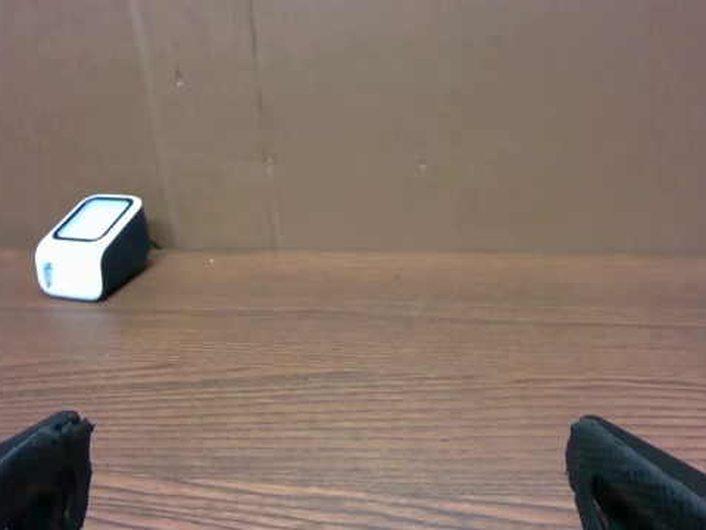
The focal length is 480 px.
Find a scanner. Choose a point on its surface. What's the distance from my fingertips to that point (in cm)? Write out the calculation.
Where the fingertips would meet: pixel (338, 438), depth ≈ 9.5 cm
Scanner: pixel (91, 246), depth ≈ 52.7 cm
Forward = object depth − fingertip depth = 52.7 − 9.5 = 43.2 cm
Right of the fingertips ≈ -27.5 cm
Down from the fingertips ≈ -5.3 cm
Total distance = √(forward² + right² + down²) = √(43.2² + (-27.5)² + (-5.3)²) = 51.5 cm
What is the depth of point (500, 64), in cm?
53.0
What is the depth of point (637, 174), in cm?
56.5
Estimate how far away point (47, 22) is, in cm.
56.3
